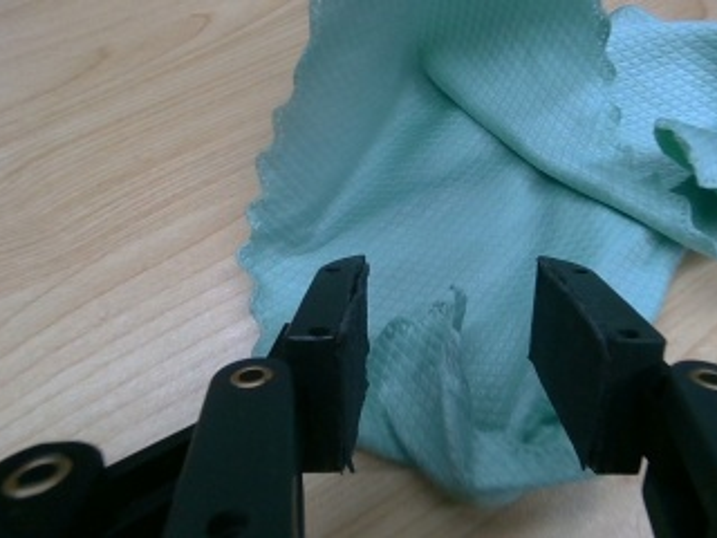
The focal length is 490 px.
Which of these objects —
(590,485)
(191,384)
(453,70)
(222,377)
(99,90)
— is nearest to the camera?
(222,377)

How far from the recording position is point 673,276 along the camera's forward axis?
13.5cm

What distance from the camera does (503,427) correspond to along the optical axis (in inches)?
3.97

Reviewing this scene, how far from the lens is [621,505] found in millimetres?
111

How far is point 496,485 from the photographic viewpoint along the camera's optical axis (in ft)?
0.34

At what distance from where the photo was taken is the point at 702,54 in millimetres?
149

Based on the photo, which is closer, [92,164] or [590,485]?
[590,485]

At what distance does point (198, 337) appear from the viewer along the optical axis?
0.470 ft

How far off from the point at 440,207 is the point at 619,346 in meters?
0.09

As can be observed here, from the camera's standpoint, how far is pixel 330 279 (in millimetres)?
94

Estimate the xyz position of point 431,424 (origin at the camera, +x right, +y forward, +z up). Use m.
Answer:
(0.017, 0.112, -0.036)

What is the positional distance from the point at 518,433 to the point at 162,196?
0.438 feet

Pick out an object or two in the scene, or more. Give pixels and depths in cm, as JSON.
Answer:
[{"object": "green cloth", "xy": [511, 169], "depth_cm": 15.6}]

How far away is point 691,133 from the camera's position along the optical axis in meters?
0.12

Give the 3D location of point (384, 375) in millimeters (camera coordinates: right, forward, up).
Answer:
(6, 106, -23)

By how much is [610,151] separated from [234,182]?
4.80 inches

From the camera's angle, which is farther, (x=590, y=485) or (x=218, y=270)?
(x=218, y=270)

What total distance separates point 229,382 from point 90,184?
0.434 feet
